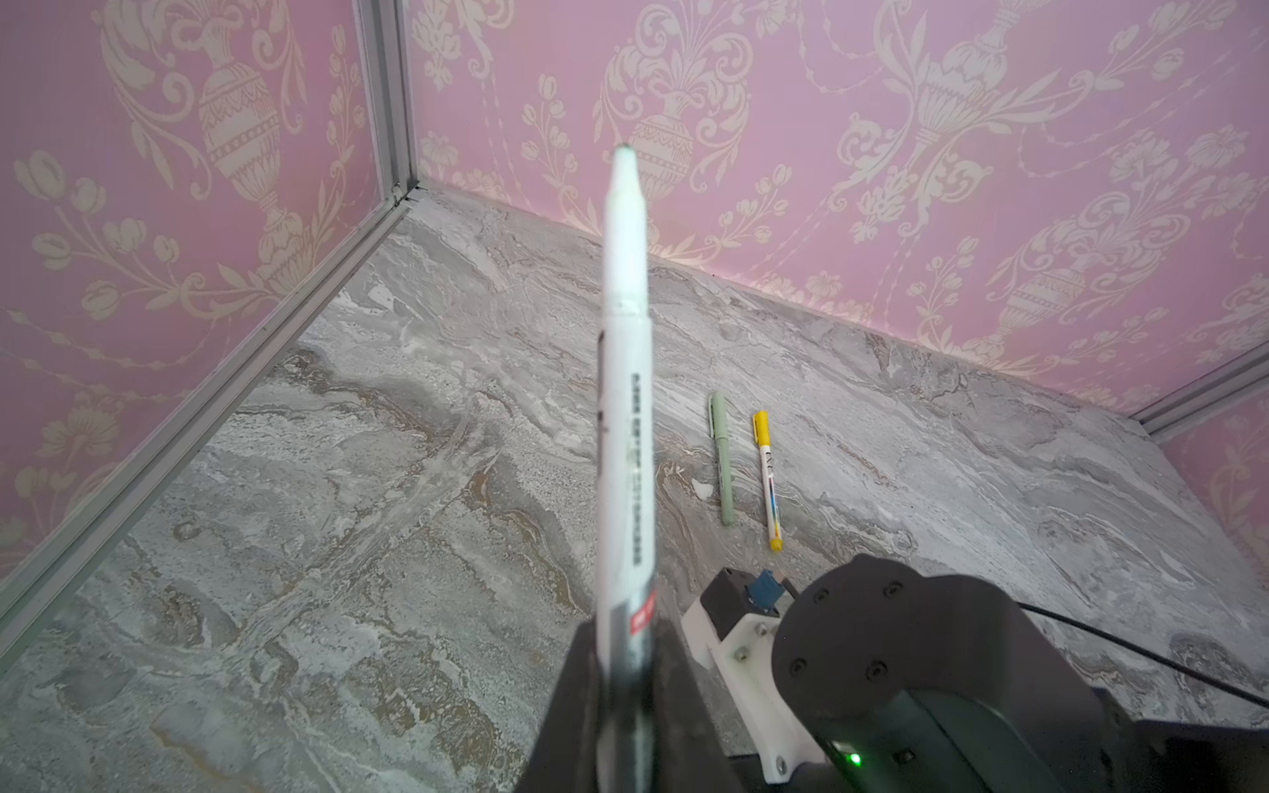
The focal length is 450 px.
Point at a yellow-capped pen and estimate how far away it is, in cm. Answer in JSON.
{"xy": [760, 417], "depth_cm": 46.9}
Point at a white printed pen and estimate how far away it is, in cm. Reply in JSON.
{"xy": [628, 497], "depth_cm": 7.8}
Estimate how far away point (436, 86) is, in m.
0.536
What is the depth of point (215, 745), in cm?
23.2
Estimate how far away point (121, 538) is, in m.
0.274
